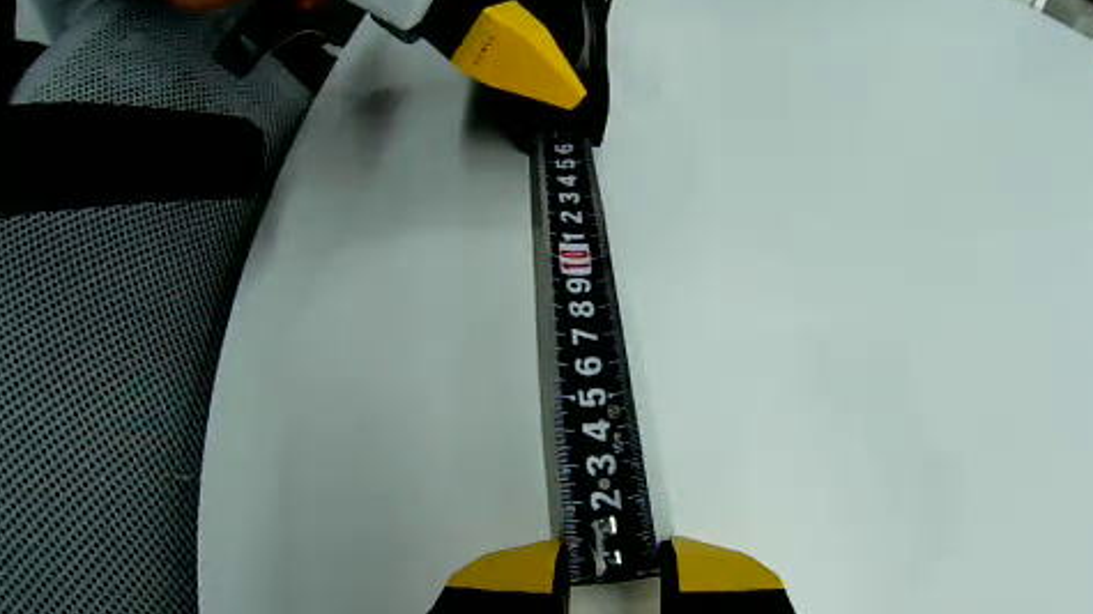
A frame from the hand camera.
**Please tell me the depth of the tape measure as seen from the camera.**
It's about 0.108 metres away.

**how wide would u say the tape measure is**
Something like 0.022 metres.

